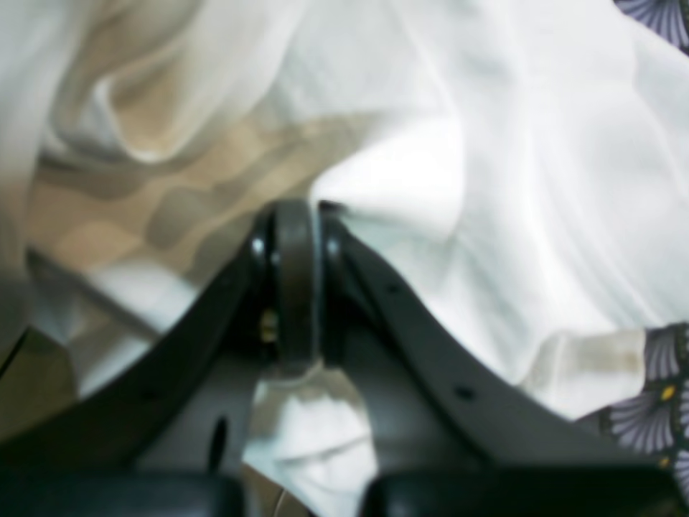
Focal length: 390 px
How far away does the surface at (201, 319) sit from the point where this was shot?
7.3 centimeters
Depth of the surface at (649, 415) from the viewer?
15.4 centimeters
From where the camera sits, does the surface at (392, 28) lie nearer than the surface at (186, 411)? (Y/N)
N
Depth to the surface at (598, 22), please.
12.7 centimeters
In this picture, how far from the camera is the surface at (512, 441)?
5.3 centimeters
The surface at (317, 148): more than 6 centimeters from the lens or not? (Y/N)
Y
Compute the norm of the vector from the surface at (598, 22) to the surface at (201, 319).
14.5 centimeters
